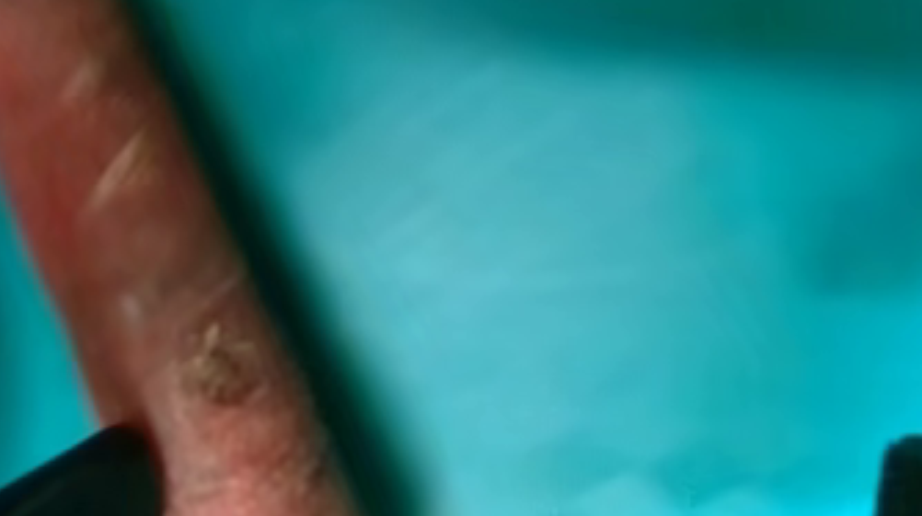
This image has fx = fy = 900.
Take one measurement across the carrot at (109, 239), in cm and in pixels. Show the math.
Real span ≈ 1.9 cm
Endpoints: (40, 271), (208, 194)
Apparent span = √((208 − 40)² + (271 − 194)²) = 185 px
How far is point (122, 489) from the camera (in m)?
0.087
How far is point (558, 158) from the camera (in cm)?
9.8
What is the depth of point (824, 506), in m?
0.126
